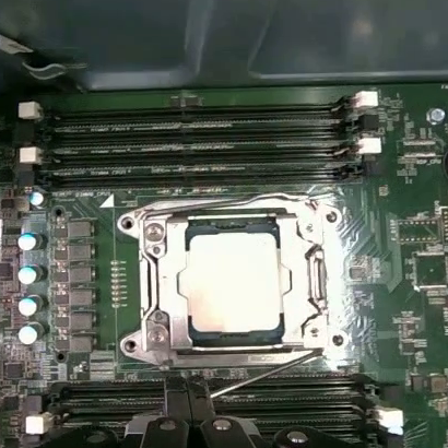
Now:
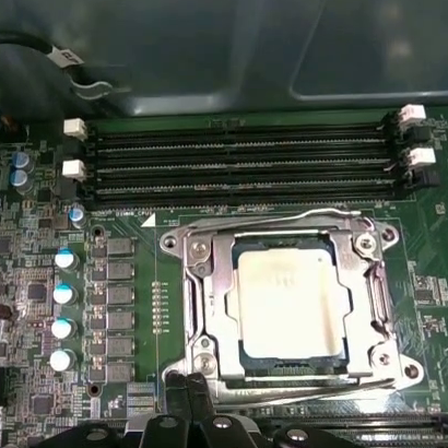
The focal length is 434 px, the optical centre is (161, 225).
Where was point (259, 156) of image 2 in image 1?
[215, 138]
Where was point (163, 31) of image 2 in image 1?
[112, 24]
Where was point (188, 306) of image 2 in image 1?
[144, 284]
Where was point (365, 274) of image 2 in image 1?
[306, 256]
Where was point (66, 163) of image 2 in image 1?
[22, 150]
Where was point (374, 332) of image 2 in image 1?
[308, 308]
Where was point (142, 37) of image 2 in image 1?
[92, 28]
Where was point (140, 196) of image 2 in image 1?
[98, 178]
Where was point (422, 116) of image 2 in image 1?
[373, 104]
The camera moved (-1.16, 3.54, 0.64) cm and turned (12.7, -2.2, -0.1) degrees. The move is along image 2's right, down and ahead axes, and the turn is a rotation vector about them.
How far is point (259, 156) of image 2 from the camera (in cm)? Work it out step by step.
Match in image 1: (215, 138)
Lens distortion: small
Without the rotation = (215, 138) rotated by (-12.7, 2.2, 0.1) degrees = (231, 235)
Disparity in y = 235 - 156 = 79 px
Pixels from centre = 235 - 225 = 10 px
Depth = (focal length × move down - pixels from centre × move ahead) / disparity = (434 × 3.54 - 10 × 0.64) / 79 = (1536.36 - 6.4) / 79 = 1529.96 / 79 = 19.4 cm
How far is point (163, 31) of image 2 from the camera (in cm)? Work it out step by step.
Match in image 1: (112, 24)
Lens distortion: small
Without the rotation = (112, 24) rotated by (-12.7, 2.2, 0.1) degrees = (132, 132)
Disparity in y = 132 - 31 = 101 px
Pixels from centre = 132 - 225 = -93 px
Depth = (focal length × move down - pixels from centre × move ahead) / disparity = (434 × 3.54 - (-93) × 0.64) / 101 = (1536.36 - (-59.52)) / 101 = 1595.88 / 101 = 15.8 cm
